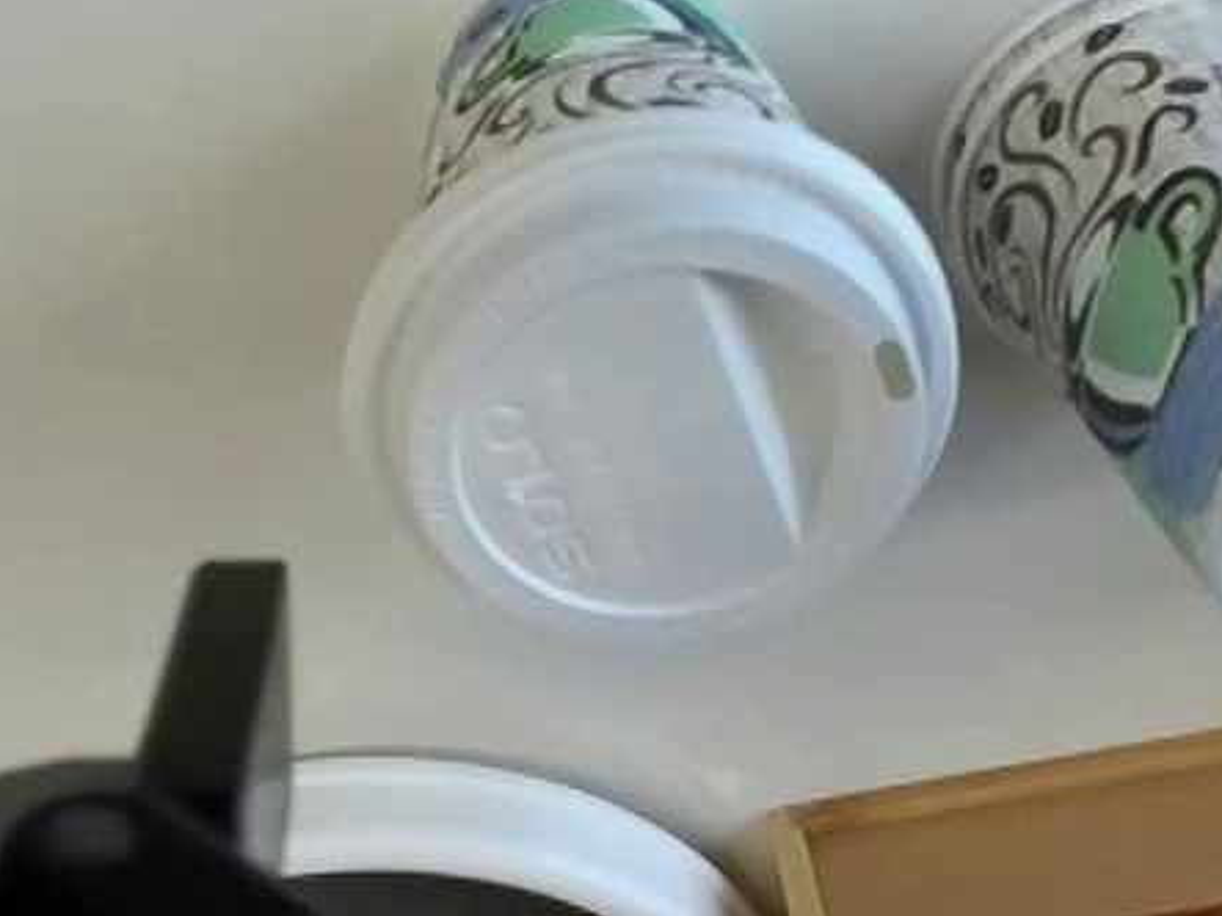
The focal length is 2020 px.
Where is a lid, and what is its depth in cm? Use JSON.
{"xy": [649, 387], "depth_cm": 28.7}
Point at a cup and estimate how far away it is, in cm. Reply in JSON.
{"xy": [1215, 241], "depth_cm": 32.8}
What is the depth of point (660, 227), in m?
0.272
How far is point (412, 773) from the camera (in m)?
0.481
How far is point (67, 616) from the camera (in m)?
0.465
